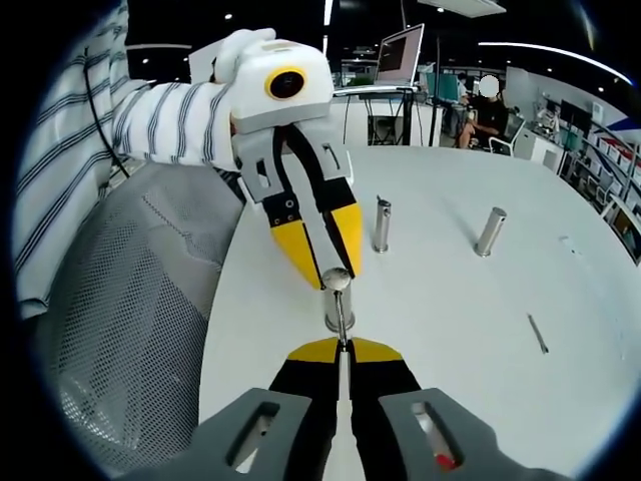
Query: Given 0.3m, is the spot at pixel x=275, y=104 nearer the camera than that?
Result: yep
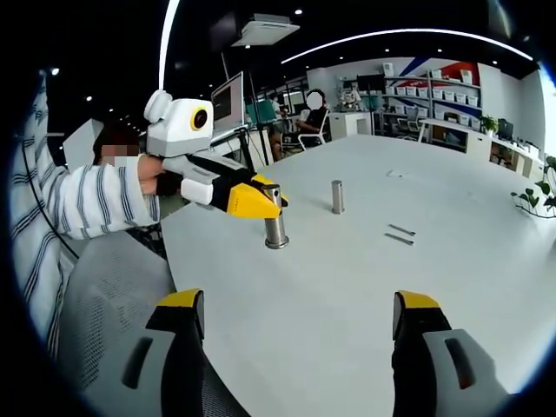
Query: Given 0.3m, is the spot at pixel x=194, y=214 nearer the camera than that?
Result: nope
